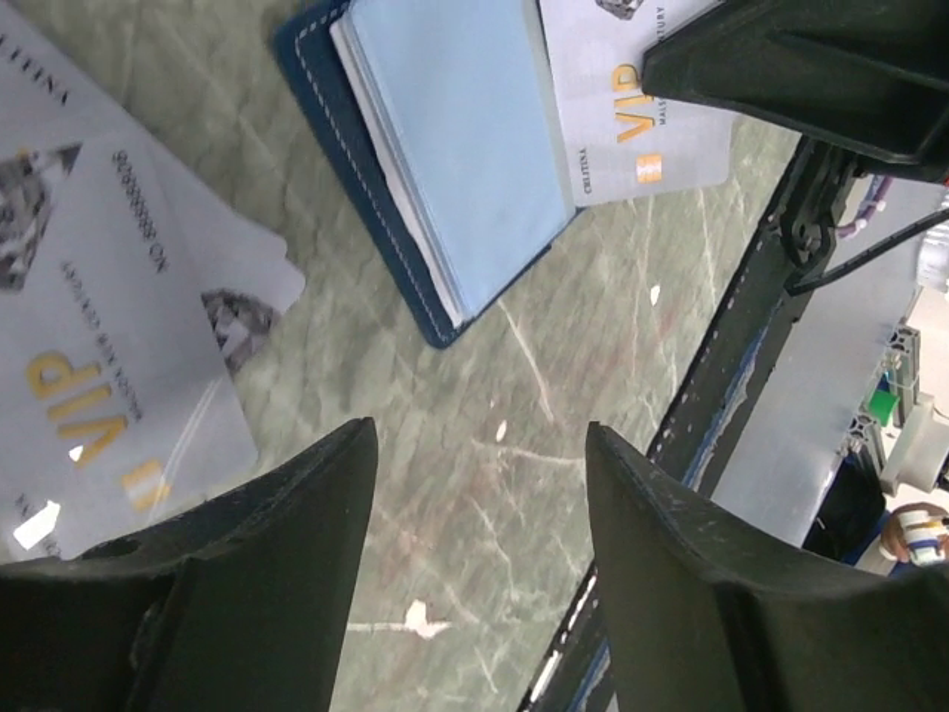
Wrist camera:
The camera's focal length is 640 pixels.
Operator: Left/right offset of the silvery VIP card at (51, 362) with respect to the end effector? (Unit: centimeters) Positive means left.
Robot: 8.5
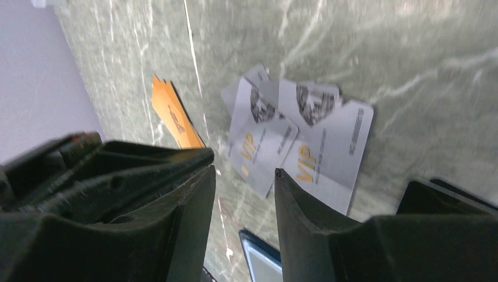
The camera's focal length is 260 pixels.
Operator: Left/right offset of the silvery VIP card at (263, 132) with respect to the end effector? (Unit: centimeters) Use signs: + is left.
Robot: -1.3
